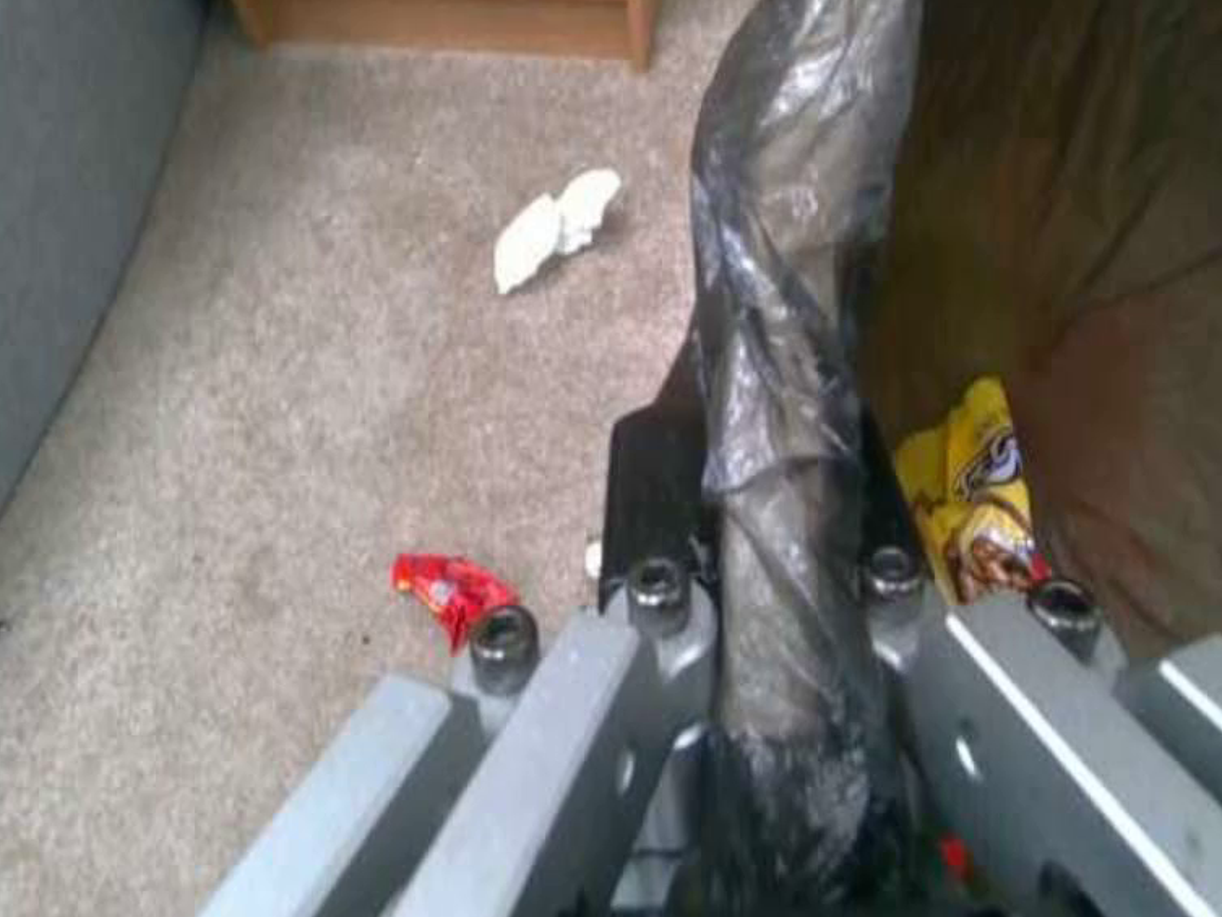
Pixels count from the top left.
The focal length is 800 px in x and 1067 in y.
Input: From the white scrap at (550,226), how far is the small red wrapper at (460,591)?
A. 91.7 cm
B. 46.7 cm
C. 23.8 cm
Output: C.
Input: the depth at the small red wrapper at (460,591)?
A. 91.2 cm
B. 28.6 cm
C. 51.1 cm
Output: C.
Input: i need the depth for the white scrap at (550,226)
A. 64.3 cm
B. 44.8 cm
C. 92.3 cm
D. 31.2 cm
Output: A.
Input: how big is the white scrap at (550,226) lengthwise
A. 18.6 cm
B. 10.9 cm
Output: B.
